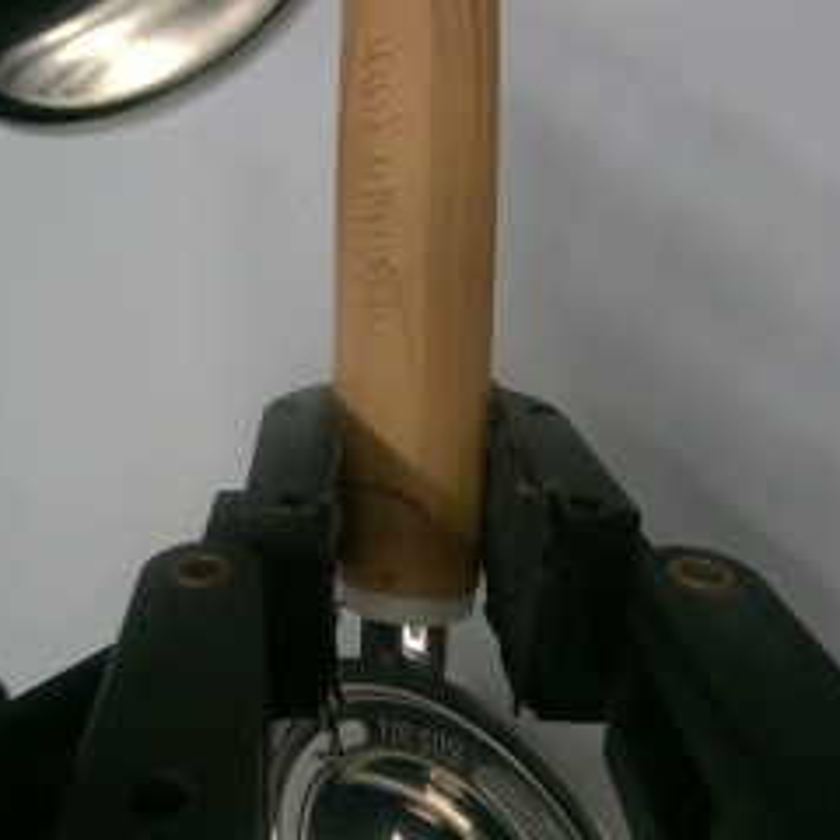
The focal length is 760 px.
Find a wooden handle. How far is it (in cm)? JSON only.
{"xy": [418, 120], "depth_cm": 9.3}
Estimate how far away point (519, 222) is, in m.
0.176
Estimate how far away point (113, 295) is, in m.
0.201
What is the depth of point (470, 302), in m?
0.095
